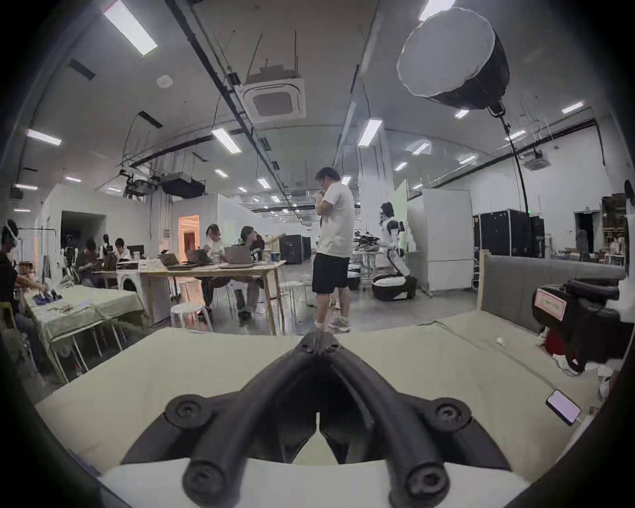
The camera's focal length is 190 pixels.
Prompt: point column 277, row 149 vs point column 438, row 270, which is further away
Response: point column 277, row 149

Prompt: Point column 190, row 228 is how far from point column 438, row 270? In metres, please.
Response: ~8.08 m

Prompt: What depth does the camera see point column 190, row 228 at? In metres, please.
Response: ~6.37 m

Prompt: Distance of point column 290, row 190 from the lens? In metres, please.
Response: ~8.59 m

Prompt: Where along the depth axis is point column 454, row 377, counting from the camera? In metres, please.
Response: ~0.43 m

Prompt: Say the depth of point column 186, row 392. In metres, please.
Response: ~0.39 m

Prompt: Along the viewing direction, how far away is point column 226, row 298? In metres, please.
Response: ~2.71 m

